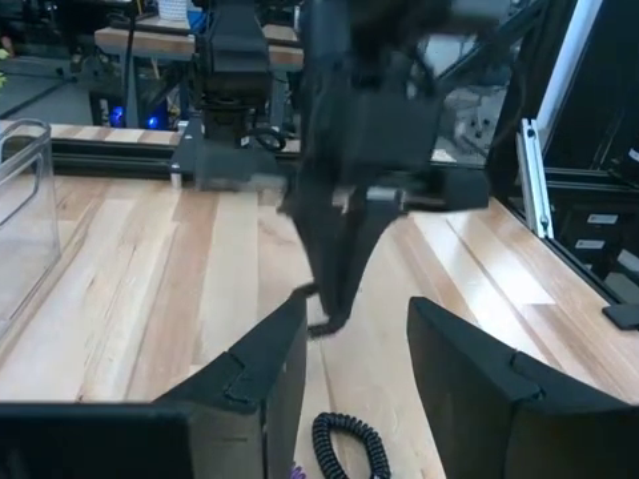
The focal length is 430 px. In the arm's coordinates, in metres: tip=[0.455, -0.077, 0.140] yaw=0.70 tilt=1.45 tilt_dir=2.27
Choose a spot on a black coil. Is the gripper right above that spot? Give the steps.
Black coil: pixel (345, 446)
Spot straight below the gripper: below the image
Offset right in the image ≈ 0.011 m
Offset up in the image ≈ 0.074 m
Image right, in the arm's axes = (cos(yaw), sin(yaw)) = (cos(0.70), sin(0.70)) = (0.765, 0.644)
Image up, in the arm's axes = (-sin(yaw), cos(yaw)) = (-0.644, 0.765)
Move = offset right × image right + offset up × image up = 0.011 × (0.765, 0.644) + 0.074 × (-0.644, 0.765) = (-0.039, 0.064) m
Target = tip + move = (0.455, -0.077) + (-0.039, 0.064) = (0.416, -0.013) m
Distance to move = √((-0.039)² + 0.064²) = 0.075 m
Lined up (within 0.02 m)? 0.075 ≥ 0.02, so no
